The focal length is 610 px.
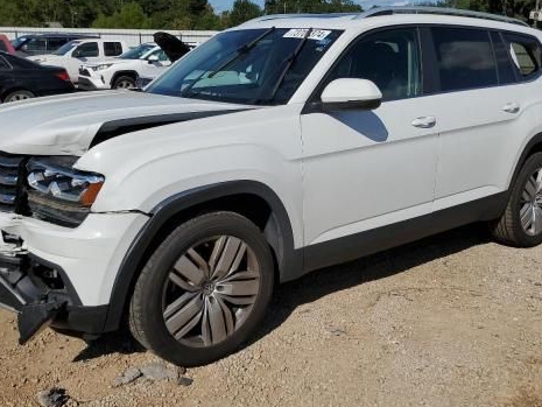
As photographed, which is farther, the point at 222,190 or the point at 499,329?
the point at 499,329

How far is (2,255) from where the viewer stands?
9.64ft

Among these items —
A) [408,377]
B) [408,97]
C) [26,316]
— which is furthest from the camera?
[408,97]

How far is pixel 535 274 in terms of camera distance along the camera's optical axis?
15.4 ft

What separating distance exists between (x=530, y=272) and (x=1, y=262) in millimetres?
3768

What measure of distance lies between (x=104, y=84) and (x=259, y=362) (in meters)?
15.0

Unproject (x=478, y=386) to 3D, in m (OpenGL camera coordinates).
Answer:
(1.08, -0.95, -3.19)

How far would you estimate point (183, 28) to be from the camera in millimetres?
58025

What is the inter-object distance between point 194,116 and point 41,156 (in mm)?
796

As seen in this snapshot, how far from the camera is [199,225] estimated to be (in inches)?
119

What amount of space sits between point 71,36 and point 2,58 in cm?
1359

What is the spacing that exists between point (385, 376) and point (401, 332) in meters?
0.52

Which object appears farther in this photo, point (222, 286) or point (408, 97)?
point (408, 97)

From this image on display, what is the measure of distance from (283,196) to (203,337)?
866 mm

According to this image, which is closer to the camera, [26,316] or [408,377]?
[26,316]

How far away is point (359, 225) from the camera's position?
3.75 metres

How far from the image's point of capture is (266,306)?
11.3 ft

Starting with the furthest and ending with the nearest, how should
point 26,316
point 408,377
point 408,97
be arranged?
point 408,97 > point 408,377 > point 26,316

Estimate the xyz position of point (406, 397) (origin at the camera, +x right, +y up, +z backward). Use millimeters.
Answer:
(680, -973, -3092)

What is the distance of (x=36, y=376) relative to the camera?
3.17 m

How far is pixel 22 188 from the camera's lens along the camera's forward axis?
116 inches

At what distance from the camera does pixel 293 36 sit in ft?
12.7

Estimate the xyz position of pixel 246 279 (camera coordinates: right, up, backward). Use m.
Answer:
(-0.13, -0.41, -3.32)
